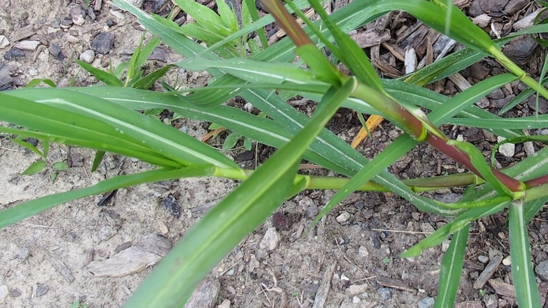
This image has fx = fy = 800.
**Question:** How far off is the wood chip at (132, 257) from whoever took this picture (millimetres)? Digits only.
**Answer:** 515

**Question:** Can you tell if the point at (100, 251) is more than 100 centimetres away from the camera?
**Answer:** no

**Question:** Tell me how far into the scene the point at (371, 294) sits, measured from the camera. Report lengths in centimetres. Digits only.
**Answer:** 49.7

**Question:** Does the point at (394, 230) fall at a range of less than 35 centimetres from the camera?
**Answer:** no

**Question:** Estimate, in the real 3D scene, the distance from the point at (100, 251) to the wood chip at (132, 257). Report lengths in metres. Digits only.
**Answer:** 0.025

